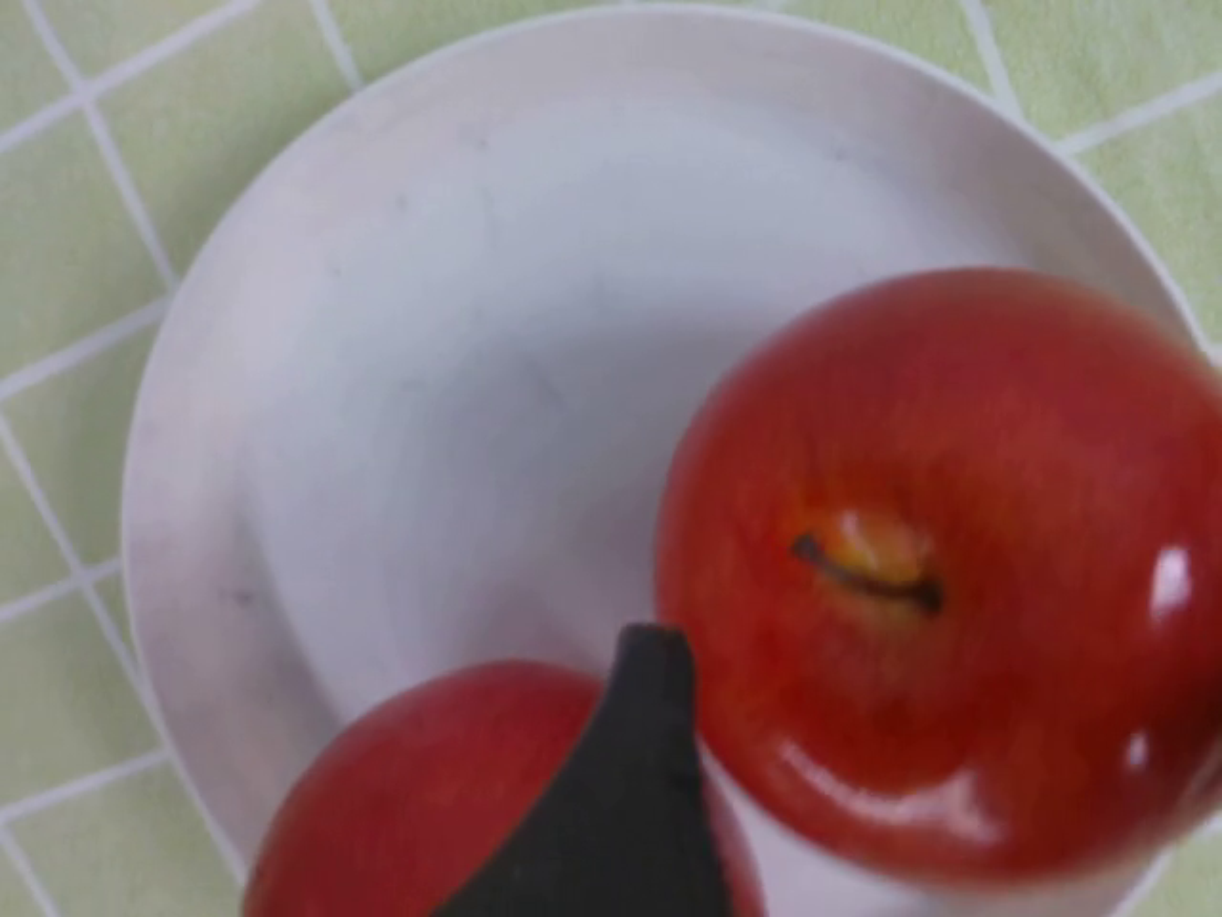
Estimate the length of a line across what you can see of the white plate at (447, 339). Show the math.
Physical size ≈ 16.7 cm
Edge pixels: (129, 577), (983, 97)
Apparent size = √((983 - 129)² + (577 - 97)²) = 980 px
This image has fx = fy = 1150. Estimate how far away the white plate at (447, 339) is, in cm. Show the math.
Distance from the camera = focal length · physical size / apparent size = 1150 · 16.7 / 980 = 19.6 cm
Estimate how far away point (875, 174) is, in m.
0.185
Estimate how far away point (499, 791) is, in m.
0.152
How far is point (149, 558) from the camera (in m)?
0.216
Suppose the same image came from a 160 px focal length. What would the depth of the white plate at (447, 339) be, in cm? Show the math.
Distance from the camera = focal length · physical size / apparent size = 160 · 16.7 / 980 = 2.7 cm
